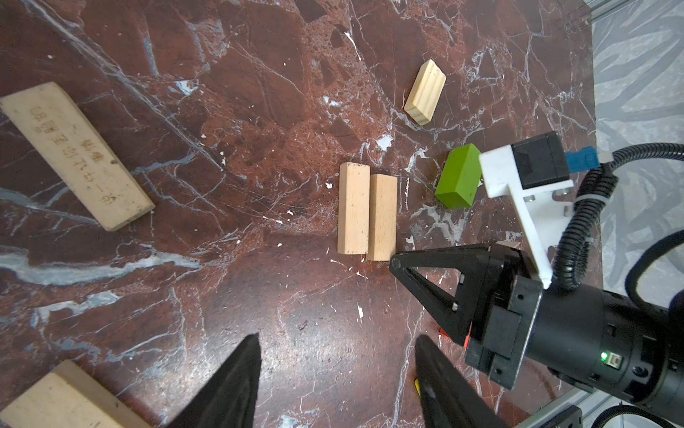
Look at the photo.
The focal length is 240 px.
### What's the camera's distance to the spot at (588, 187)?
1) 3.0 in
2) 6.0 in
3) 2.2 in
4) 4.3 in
2

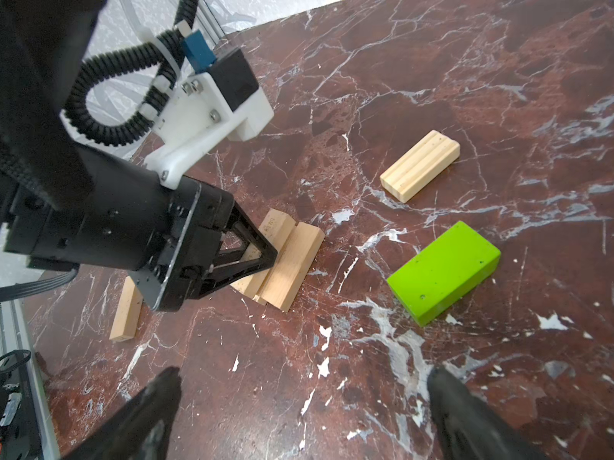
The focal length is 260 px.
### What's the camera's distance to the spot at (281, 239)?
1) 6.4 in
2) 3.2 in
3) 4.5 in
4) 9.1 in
4

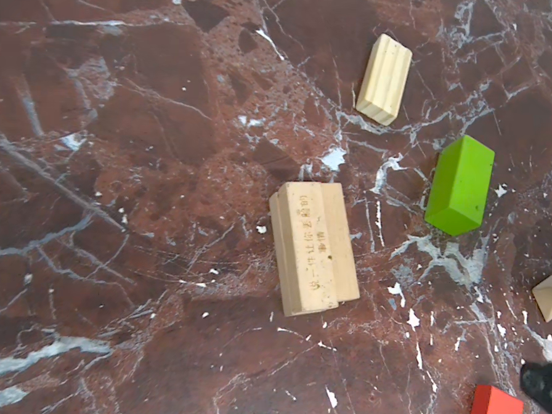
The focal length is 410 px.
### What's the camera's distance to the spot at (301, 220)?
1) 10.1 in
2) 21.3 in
1

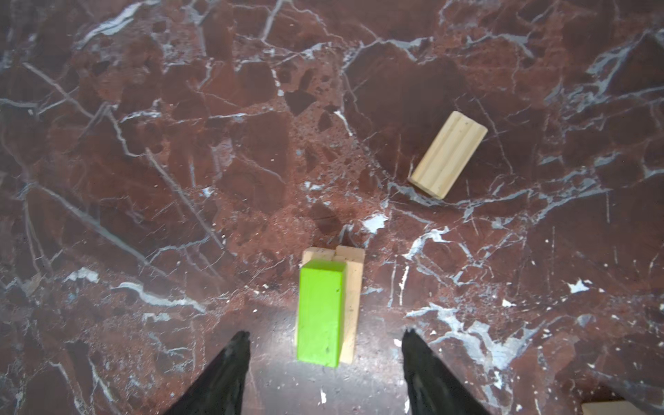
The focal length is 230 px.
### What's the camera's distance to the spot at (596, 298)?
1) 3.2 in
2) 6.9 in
2

